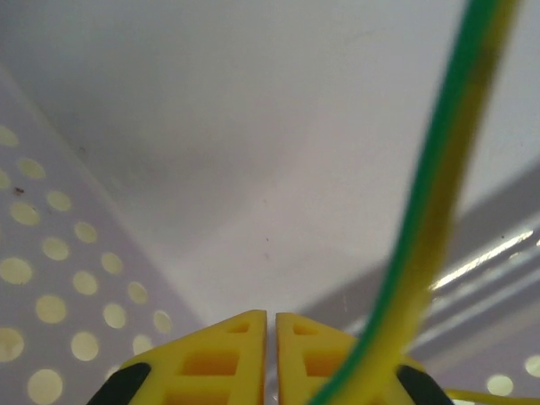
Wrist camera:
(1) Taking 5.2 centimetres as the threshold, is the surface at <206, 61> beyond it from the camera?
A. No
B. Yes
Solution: B.
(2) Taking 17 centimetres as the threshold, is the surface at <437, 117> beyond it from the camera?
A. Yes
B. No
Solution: B.
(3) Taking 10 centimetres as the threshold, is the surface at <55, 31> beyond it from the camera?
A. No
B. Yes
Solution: B.
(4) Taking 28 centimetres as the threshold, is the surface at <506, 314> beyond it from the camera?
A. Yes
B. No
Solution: B.
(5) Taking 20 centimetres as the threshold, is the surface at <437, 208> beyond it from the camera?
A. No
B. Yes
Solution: A.
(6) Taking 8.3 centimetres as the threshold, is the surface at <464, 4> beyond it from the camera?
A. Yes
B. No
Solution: A.
